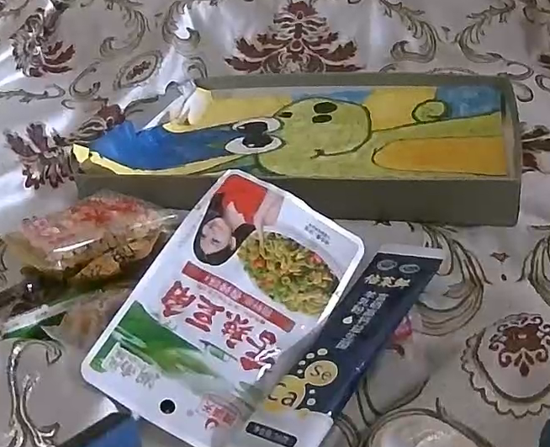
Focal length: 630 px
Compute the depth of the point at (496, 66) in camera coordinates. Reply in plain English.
The point at (496, 66) has a depth from the camera of 69 centimeters.
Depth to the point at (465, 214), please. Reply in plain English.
The estimated depth of the point at (465, 214) from the camera is 41 centimeters.
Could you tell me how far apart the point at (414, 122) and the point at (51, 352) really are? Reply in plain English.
As the crow flies, the point at (414, 122) to the point at (51, 352) is 40 centimeters.
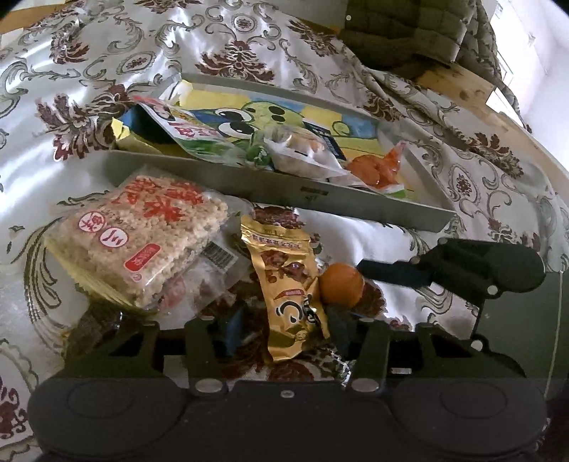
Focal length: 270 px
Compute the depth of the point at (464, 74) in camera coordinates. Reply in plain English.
The point at (464, 74) has a depth from the camera of 50 centimeters.
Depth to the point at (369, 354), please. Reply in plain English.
The estimated depth of the point at (369, 354) from the camera is 8 centimeters.
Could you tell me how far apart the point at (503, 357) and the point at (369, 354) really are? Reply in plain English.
As the crow flies, the point at (503, 357) to the point at (369, 354) is 9 centimeters.
